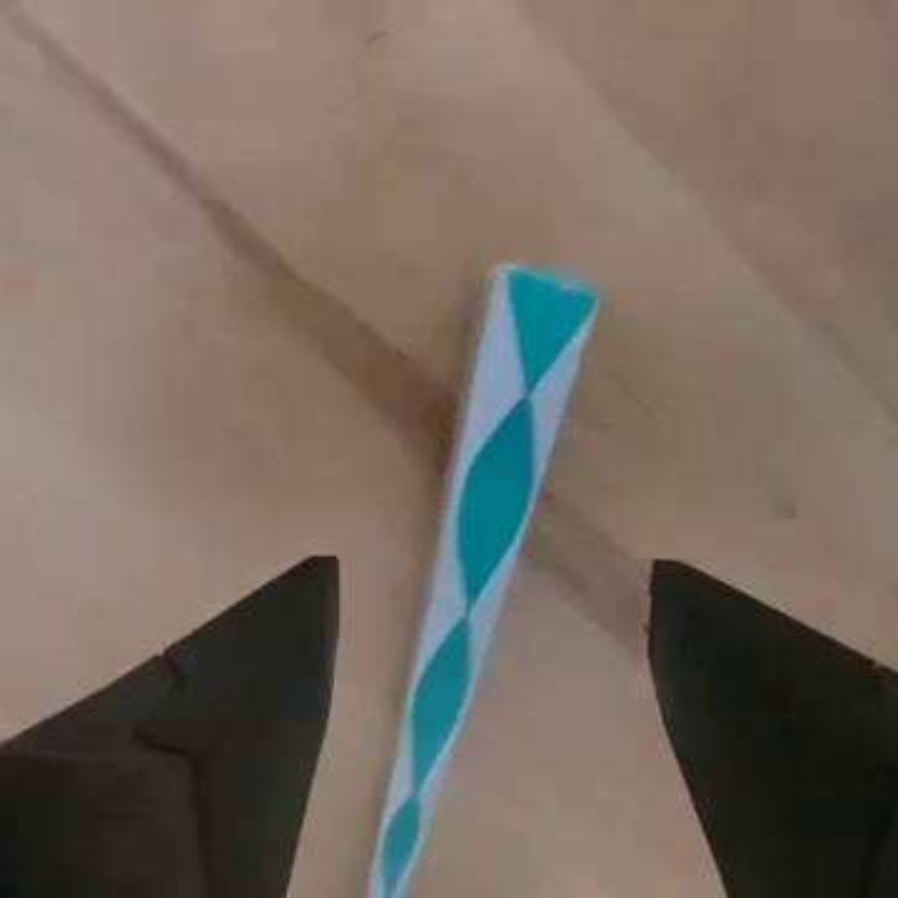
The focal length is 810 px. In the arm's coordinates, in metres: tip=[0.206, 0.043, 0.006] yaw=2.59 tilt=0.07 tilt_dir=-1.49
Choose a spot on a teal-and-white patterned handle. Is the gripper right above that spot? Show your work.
Teal-and-white patterned handle: at (487, 510)
Going straight down, the gripper lands at: (505, 556)
Error right in the picture ≈ -0.003 m
Error up in the picture ≈ 0.006 m
Picture right, in the arm's axes = (cos(yaw), sin(yaw)) = (cos(2.59), sin(2.59)) = (-0.852, 0.524)
Picture up, in the arm's axes = (-sin(yaw), cos(yaw)) = (-0.524, -0.852)
Move = error right * picture right + error up * picture up = -0.003 * (-0.852, 0.524) + 0.006 * (-0.524, -0.852) = (-0.001, -0.007) m
New position = tip + move = (0.206, 0.043) + (-0.001, -0.007) = (0.205, 0.036) m
Distance to move = sqrt((-0.001)^2 + (-0.007)^2) = 0.007 m
Lined up (within 0.02 m)? 0.007 < 0.02, so yes
